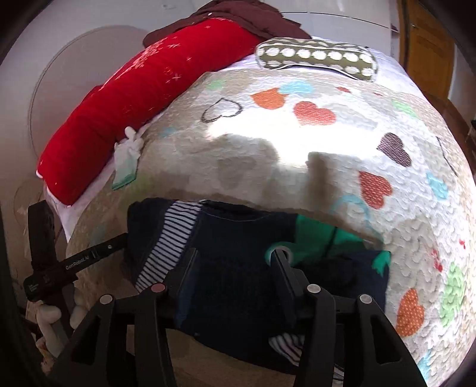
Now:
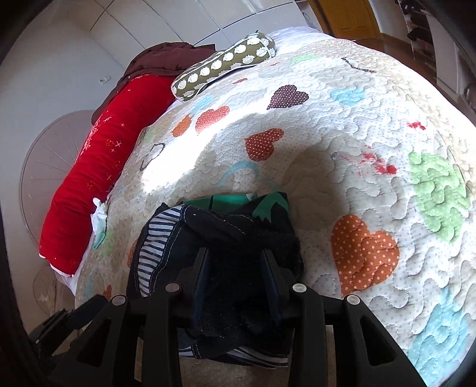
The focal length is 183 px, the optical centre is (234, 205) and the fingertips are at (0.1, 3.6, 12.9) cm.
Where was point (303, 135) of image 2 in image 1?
[405, 203]
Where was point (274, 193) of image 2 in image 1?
[386, 252]
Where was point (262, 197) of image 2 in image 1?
[378, 252]
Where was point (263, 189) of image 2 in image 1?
[371, 239]
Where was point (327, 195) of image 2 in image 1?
[409, 268]
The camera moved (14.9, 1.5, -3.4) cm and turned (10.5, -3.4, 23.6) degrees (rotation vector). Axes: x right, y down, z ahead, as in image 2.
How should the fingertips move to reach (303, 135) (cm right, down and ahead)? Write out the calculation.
Same point in image 1: (405, 203)
Lens distortion: too large to triangulate
Estimated depth ≈ 19.6 cm
Right of the camera ≈ 8.1 cm
Down from the camera ≈ -8.3 cm
Offset = (right, down, depth) − fingertips = (8.1, -8.3, 19.6) − (0.1, 3.6, 12.9) = (8.0, -11.9, 6.7) cm
If I closed now, would that point be between the fingertips? no
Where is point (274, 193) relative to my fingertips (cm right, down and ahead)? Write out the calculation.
Same point in image 1: (386, 252)
Lens distortion: too large to triangulate
Estimated depth ≈ 15.4 cm
Right of the camera = (x − centre x) × depth ÷ focal length = (274 − 234) × 15.4 ÷ 183 = 3.4 cm
Down from the camera = (y − centre y) × depth ÷ focal length = (193 − 205) × 15.4 ÷ 183 = -1.0 cm
Offset = (right, down, depth) − fingertips = (3.4, -1.0, 15.4) − (0.1, 3.6, 12.9) = (3.3, -4.6, 2.5) cm
If I closed now, would that point be between the fingertips? no
